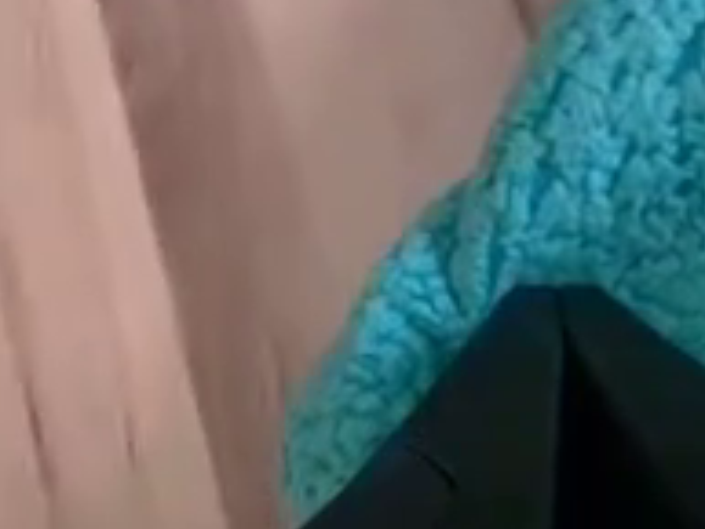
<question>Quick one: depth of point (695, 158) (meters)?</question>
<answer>0.104 m</answer>
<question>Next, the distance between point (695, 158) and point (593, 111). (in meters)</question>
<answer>0.010 m</answer>
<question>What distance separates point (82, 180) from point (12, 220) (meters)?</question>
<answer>0.008 m</answer>
